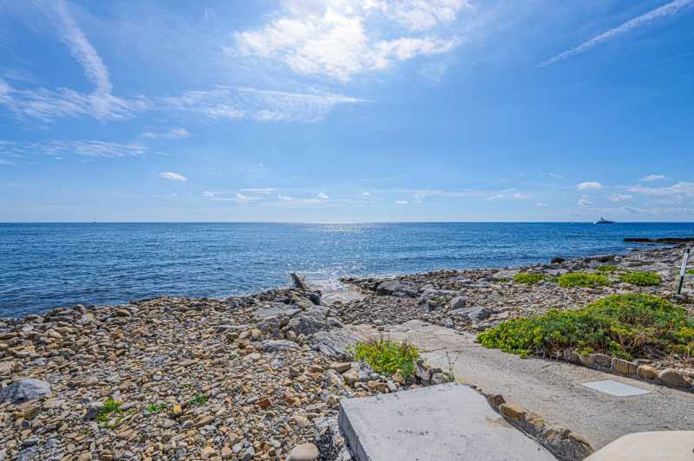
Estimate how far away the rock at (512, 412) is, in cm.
406.2
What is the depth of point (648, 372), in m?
5.484
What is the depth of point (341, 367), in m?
5.770
